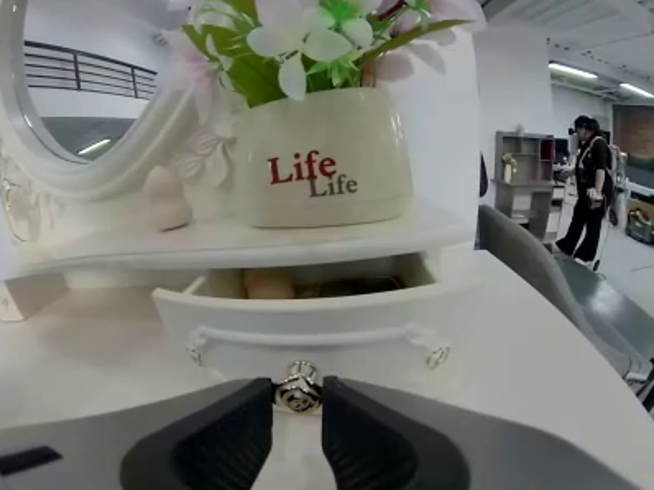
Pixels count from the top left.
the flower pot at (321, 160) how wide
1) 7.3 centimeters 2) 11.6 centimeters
1
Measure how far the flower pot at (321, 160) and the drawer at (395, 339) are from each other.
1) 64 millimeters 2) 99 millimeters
2
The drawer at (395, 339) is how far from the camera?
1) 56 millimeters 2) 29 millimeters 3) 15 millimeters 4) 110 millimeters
4
